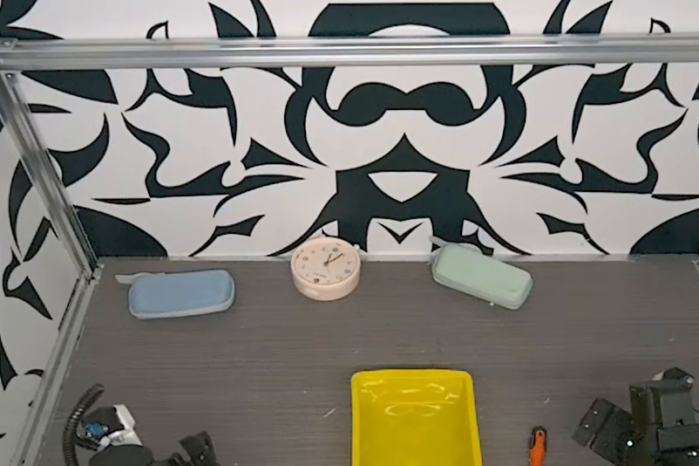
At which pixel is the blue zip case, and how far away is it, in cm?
(180, 291), 115.1 cm
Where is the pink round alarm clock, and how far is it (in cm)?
(324, 269), 118.9 cm
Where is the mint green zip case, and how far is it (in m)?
(492, 278), 1.183 m
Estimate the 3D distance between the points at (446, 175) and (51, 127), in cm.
65.3
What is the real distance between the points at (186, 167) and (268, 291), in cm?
25.5
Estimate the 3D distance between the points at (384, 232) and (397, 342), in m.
0.23
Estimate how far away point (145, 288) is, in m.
1.16
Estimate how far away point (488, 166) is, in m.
1.14
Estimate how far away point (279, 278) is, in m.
1.19
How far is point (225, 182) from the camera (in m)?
1.16
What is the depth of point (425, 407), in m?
1.04
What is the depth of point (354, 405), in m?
0.95
